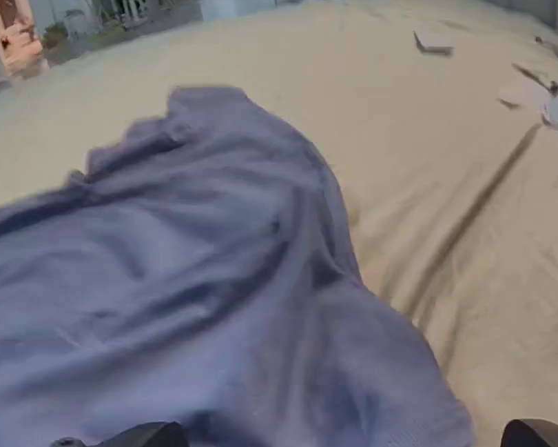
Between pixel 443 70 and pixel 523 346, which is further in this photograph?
pixel 443 70

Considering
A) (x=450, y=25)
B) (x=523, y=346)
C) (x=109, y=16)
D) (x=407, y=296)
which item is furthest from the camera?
(x=109, y=16)

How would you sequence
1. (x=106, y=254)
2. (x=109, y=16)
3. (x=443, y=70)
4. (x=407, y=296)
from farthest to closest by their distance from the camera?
1. (x=109, y=16)
2. (x=443, y=70)
3. (x=106, y=254)
4. (x=407, y=296)

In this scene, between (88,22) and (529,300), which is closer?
(529,300)

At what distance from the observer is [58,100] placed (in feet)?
2.144

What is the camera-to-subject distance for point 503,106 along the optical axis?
1.087 ft

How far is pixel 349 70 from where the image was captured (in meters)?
0.457

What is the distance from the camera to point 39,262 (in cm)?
26.4

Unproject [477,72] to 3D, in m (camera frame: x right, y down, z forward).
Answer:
(0.230, -0.188, 0.407)

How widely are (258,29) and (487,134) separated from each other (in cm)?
59.7

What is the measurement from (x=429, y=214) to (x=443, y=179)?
0.043 metres

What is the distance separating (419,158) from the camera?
28.4 cm

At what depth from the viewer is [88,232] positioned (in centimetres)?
27.6

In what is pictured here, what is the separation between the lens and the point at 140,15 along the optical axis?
5078mm

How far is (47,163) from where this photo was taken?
42.5 cm

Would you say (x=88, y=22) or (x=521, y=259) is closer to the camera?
(x=521, y=259)

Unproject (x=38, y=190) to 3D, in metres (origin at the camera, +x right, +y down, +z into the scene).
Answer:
(-0.260, -0.038, 0.375)

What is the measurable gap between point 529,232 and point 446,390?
131 millimetres

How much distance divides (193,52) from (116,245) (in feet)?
1.777

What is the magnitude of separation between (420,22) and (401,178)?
51.7cm

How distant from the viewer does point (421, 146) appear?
0.975 feet

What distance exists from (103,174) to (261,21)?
639 millimetres

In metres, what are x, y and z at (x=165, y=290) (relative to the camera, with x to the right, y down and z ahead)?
(-0.059, 0.033, 0.194)
